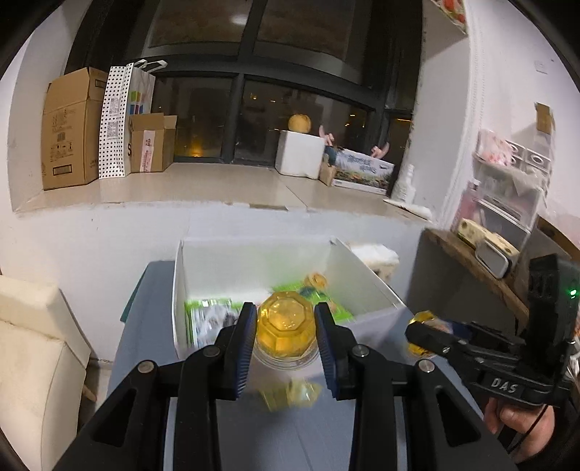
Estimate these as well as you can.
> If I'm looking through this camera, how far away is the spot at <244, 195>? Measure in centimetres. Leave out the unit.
54.5
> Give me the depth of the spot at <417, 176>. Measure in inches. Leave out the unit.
30.6
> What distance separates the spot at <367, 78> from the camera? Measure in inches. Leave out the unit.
33.4
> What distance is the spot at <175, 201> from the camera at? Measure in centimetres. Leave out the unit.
44.1
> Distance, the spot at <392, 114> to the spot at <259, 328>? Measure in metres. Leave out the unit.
1.217
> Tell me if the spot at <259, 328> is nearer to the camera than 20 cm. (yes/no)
yes
